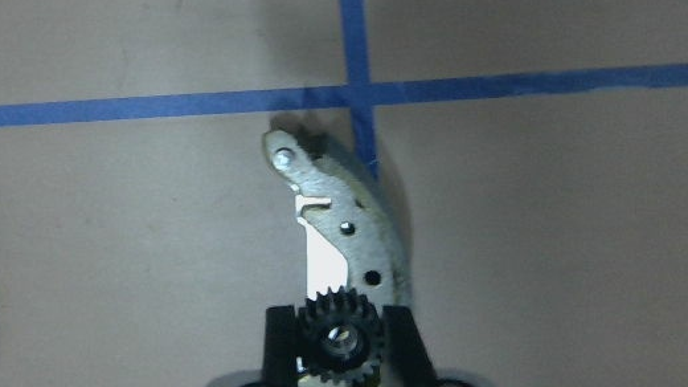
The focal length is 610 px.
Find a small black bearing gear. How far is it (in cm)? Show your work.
Position in the image: (342, 330)
Opposite edges: (337, 291), (345, 380)
Apparent span = √((345 - 337)² + (380 - 291)²) = 89 px
Physical span ≈ 2.3 cm
Depth = focal length · physical span / apparent span = 610 · 2.3 / 89 = 15.8 cm
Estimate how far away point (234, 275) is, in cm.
29.5
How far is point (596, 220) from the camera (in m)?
0.277
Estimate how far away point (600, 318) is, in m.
0.291
